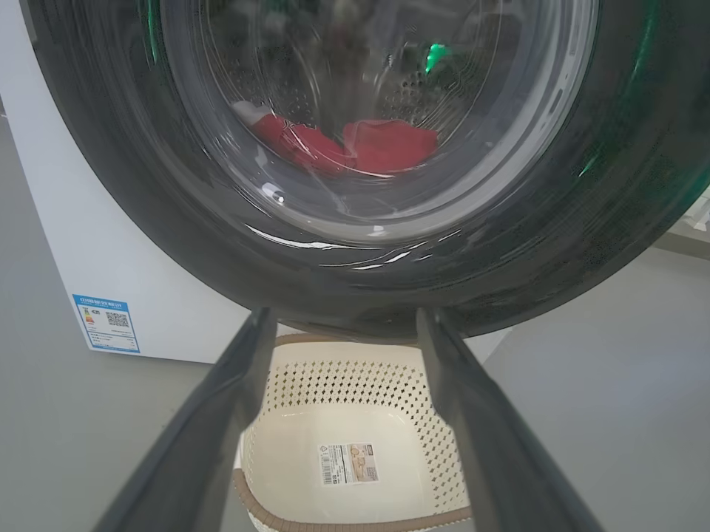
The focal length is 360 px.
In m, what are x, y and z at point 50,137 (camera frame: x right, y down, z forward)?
(-0.286, -0.121, 0.328)

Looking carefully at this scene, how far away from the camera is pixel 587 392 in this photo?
0.75 m

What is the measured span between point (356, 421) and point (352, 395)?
0.04 m

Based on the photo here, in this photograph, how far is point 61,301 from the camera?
55.8 cm

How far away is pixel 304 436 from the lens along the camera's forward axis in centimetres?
50.8

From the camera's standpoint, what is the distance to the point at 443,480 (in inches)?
18.45

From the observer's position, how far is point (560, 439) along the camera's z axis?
64.2cm

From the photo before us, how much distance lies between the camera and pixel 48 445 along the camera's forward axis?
1.331 ft

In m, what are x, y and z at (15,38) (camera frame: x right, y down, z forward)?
(-0.270, -0.183, 0.273)

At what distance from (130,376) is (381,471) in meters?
0.39

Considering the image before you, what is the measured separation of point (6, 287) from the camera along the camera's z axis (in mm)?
545

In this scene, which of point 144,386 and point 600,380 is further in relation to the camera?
point 600,380

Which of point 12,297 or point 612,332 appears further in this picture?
point 612,332

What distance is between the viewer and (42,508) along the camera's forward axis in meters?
0.36

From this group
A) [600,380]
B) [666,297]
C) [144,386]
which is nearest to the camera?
[144,386]

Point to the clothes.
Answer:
[383,144]

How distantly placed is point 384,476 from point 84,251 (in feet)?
1.59

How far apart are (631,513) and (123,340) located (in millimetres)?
848
